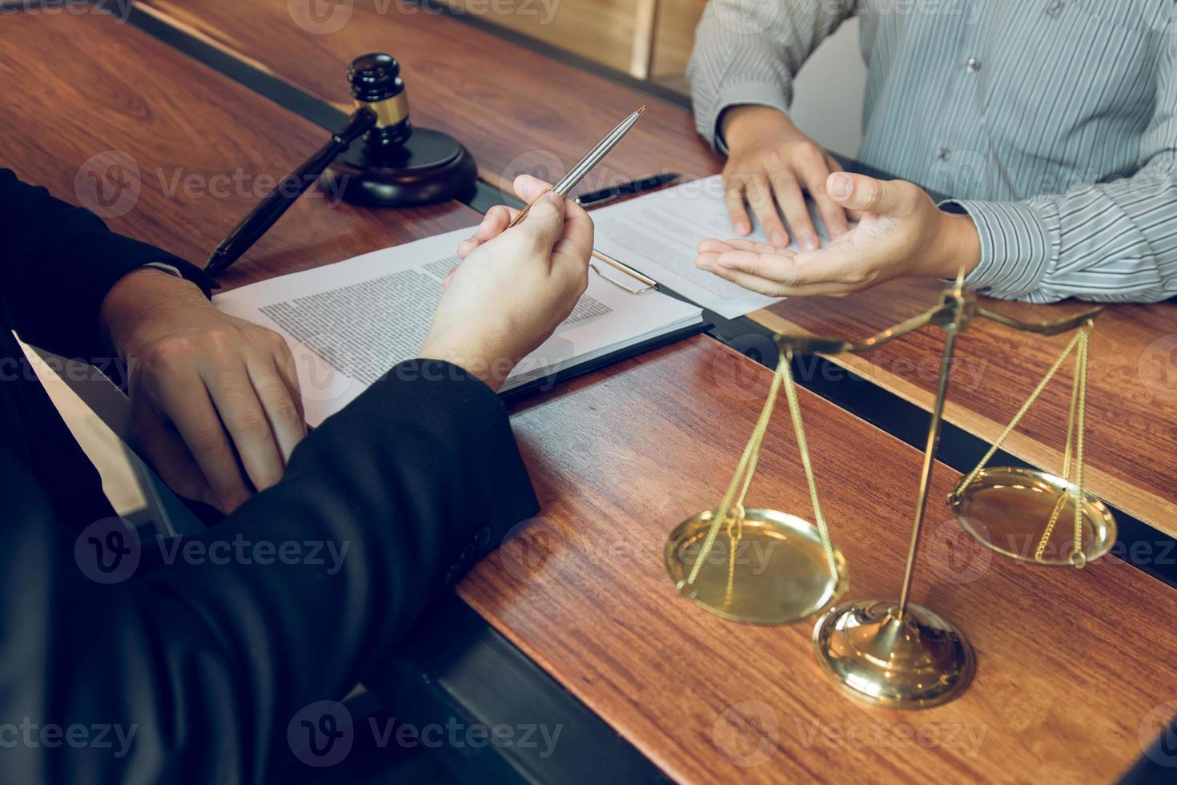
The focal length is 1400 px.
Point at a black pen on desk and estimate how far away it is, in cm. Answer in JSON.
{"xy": [625, 190], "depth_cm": 108.6}
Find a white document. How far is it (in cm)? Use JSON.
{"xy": [400, 316], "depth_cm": 88.3}
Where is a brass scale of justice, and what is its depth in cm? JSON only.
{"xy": [817, 566], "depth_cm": 68.6}
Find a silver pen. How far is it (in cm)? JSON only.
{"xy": [586, 163], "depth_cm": 84.9}
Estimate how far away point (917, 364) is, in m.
0.90
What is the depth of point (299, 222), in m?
1.03
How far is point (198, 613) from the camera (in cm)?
66.5
